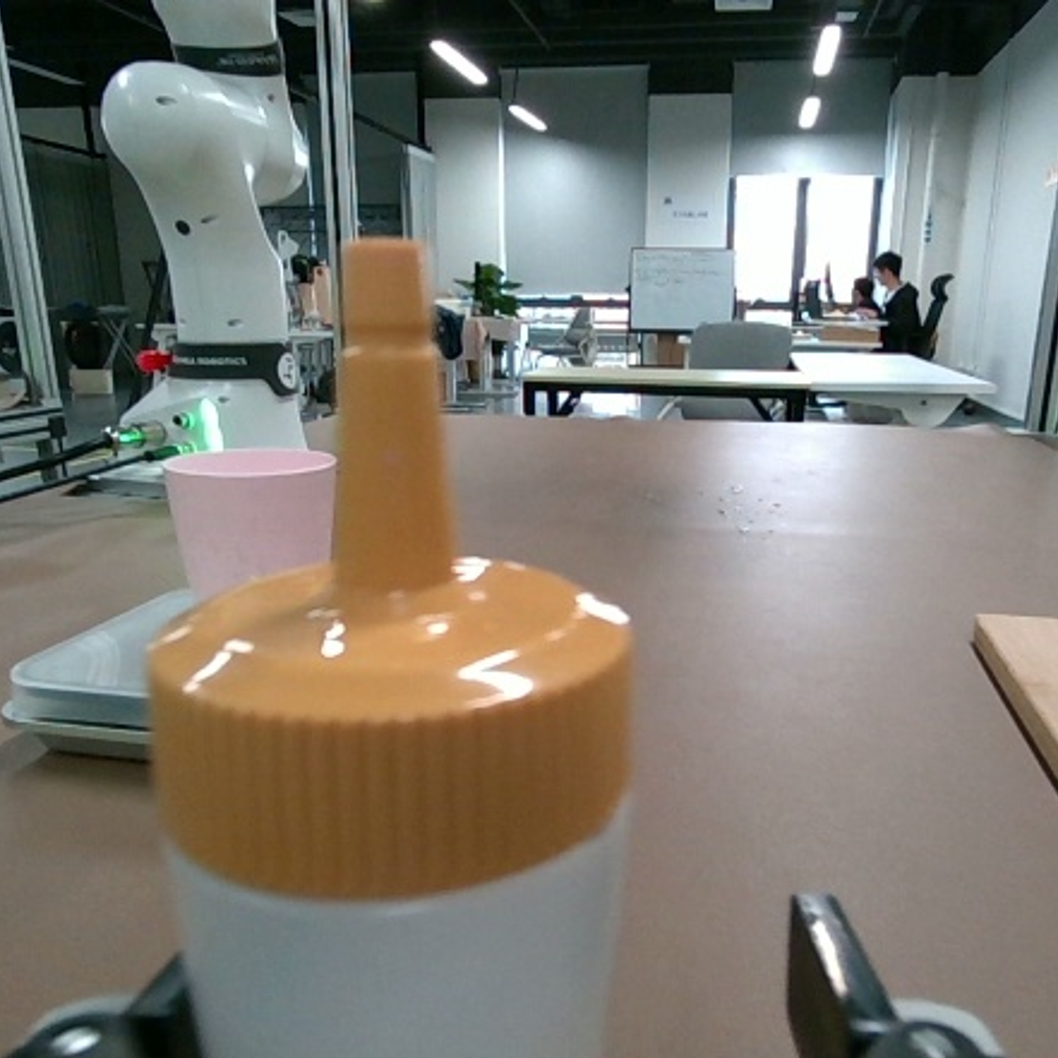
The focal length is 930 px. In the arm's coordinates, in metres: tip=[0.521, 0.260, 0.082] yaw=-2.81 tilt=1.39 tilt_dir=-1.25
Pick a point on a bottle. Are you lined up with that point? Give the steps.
Bottle: pixel (397, 756)
Going straight down, the gripper lands: below the image
Error right in the image ~ -0.009 m
Error up in the image ~ -0.067 m, ignoring height (the point only appears above the landing spot because of the viewpoint)
Image right, in the arm's axes = (cos(yaw), sin(yaw)) = (cos(-2.81), sin(-2.81)) = (-0.946, -0.326)
Image up, in the arm's axes = (-sin(yaw), cos(yaw)) = (0.326, -0.946)
Move = error right * image right + error up * image up = -0.009 * (-0.946, -0.326) + (-0.067) * (0.326, -0.946) = (-0.013, 0.066) m
Goal = tip + move = (0.521, 0.260) + (-0.013, 0.066) = (0.508, 0.326) m
Distance to move = sqrt((-0.013)**2 + 0.066**2) = 0.067 m
Lined up (within 0.02 m)? 0.067 >= 0.02, so no
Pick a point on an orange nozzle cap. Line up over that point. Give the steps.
Orange nozzle cap: pixel (387, 694)
Going straight down, the gripper lands: below the image
Error right in the image ~ -0.010 m
Error up in the image ~ -0.063 m, ignoring height (the point only appears above the landing spot because of the viewpoint)
Image right, in the arm's axes = (cos(yaw), sin(yaw)) = (cos(-2.81), sin(-2.81)) = (-0.946, -0.326)
Image up, in the arm's axes = (-sin(yaw), cos(yaw)) = (0.326, -0.946)
Move = error right * image right + error up * image up = -0.010 * (-0.946, -0.326) + (-0.063) * (0.326, -0.946) = (-0.011, 0.063) m
Goal = tip + move = (0.521, 0.260) + (-0.011, 0.063) = (0.510, 0.323) m
Distance to move = sqrt((-0.011)**2 + 0.063**2) = 0.064 m
Lined up before the move (within 0.02 m)? 0.064 >= 0.02, so no
